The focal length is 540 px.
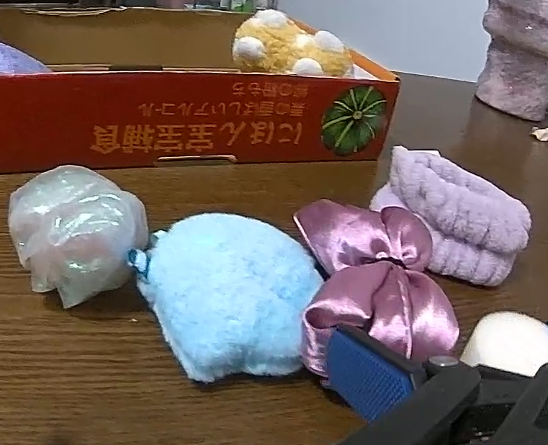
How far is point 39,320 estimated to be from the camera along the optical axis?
0.219 metres

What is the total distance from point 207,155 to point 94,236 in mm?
175

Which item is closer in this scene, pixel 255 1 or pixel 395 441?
pixel 395 441

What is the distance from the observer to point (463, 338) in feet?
0.878

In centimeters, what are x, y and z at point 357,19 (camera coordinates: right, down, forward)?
(26.0, -57.6, 147.1)

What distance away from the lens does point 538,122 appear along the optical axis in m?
0.668

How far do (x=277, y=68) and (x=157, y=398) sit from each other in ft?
0.927

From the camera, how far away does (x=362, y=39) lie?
57.23 inches

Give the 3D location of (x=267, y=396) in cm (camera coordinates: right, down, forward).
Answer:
(-0.1, 7.1, 21.3)

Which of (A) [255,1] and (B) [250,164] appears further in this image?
(A) [255,1]

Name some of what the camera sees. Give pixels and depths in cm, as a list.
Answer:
- lilac cloth [9,57]: 35.7 cm
- open red cardboard tray [175,131]: 34.7 cm

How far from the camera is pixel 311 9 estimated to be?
1.729 meters

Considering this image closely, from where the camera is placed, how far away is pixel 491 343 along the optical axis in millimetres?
212

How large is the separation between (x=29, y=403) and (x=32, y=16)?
1.339 feet

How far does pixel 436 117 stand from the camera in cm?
57.3

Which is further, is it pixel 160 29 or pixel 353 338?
pixel 160 29

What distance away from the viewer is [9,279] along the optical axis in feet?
0.775

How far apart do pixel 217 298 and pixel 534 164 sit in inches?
17.23
